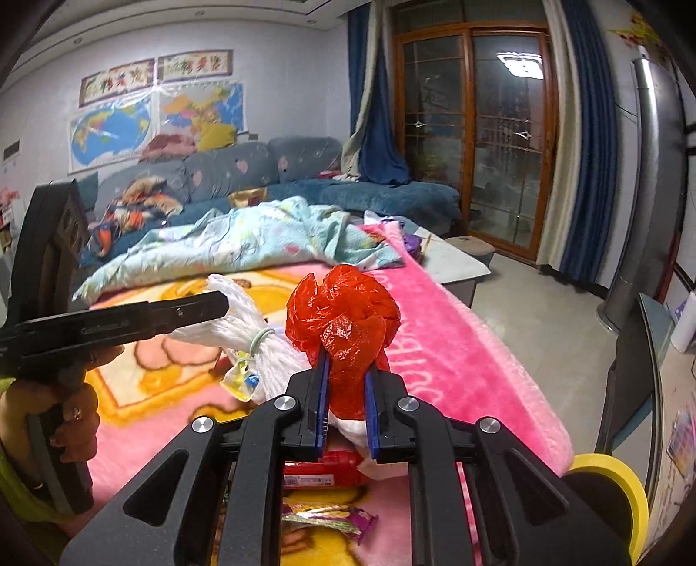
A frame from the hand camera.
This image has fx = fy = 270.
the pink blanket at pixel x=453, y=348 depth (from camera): 33.7 centimeters
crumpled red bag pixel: x=344, y=314
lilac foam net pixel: No lilac foam net visible
